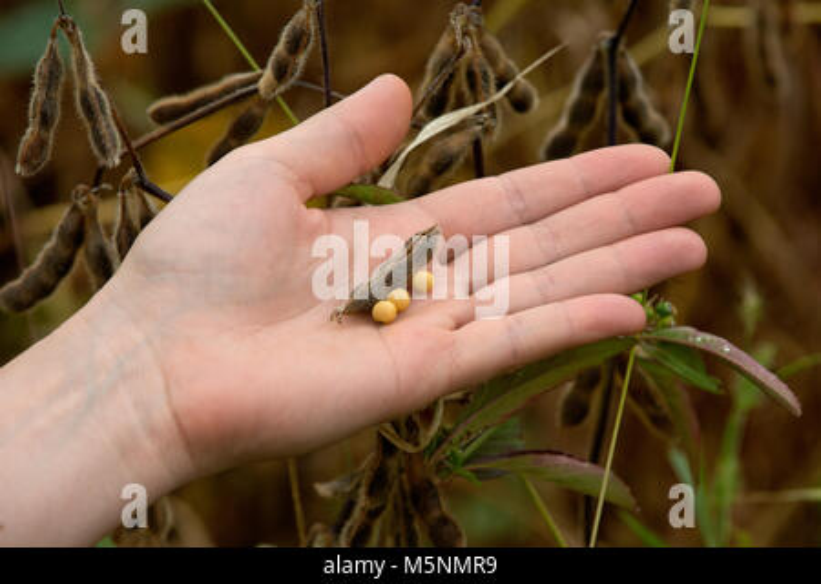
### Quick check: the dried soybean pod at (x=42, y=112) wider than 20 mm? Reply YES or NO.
NO

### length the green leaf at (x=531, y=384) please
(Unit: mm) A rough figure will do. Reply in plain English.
About 66 mm.

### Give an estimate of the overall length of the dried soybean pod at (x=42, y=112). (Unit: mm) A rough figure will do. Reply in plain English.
Approximately 49 mm.

